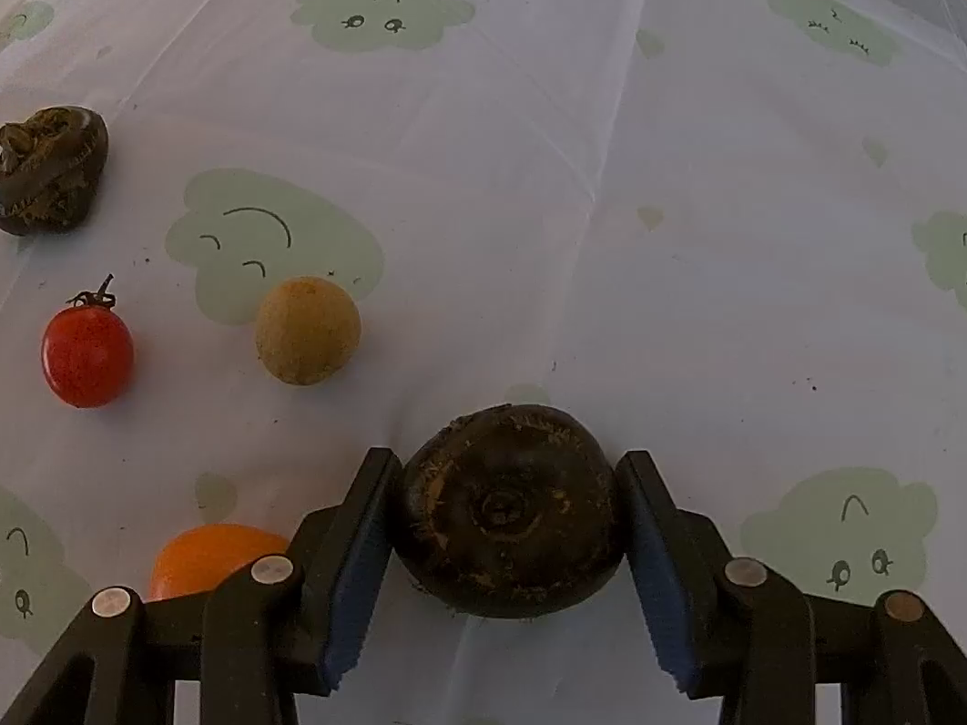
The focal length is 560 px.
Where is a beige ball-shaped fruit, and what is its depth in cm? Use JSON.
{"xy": [309, 325], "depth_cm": 11.4}
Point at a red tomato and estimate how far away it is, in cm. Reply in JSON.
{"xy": [86, 342], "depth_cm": 10.6}
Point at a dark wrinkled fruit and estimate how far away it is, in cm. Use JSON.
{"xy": [506, 511], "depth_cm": 9.8}
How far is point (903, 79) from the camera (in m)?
0.183
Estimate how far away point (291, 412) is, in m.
0.123
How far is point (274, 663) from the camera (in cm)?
5.8
